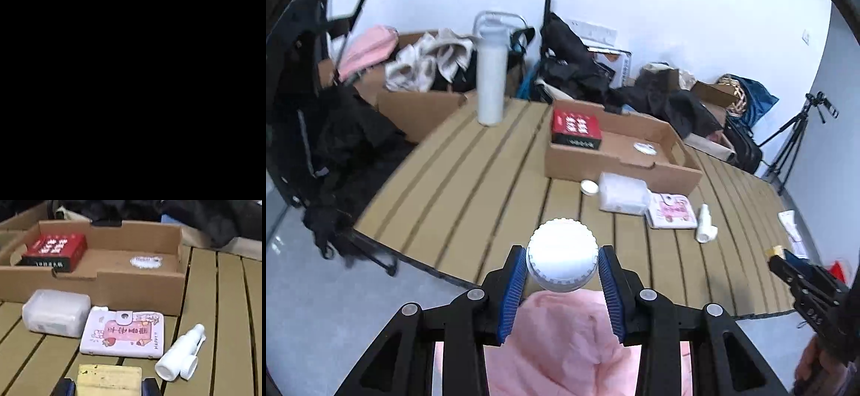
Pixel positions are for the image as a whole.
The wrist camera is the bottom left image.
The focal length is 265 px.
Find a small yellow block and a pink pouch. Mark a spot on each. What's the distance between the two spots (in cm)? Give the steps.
Small yellow block: at (109, 388), depth ≈ 12.2 cm
Pink pouch: at (122, 333), depth ≈ 33.9 cm
Offset in the image plane ≈ 2.2 cm
Depth offset = 33.9 - 12.2 = 21.7 cm
Distance = √(offset in the image plane² + depth offset²) = √(2.2² + 21.7²) = 21.8 cm
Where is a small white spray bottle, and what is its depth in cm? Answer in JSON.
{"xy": [180, 358], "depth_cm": 29.6}
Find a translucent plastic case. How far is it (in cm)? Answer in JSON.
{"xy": [57, 313], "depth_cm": 35.4}
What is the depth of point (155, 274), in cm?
34.7
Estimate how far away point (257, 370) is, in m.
0.301
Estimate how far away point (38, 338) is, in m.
0.366
